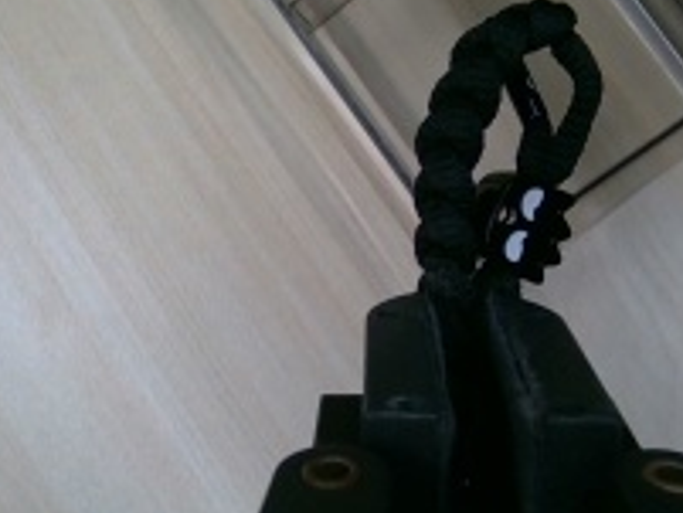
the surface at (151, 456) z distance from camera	19.0 centimetres
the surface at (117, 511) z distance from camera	18.8 centimetres
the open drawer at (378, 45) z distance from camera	20.1 centimetres
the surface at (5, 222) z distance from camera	20.1 centimetres
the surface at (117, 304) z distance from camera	19.6 centimetres
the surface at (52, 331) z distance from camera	19.6 centimetres
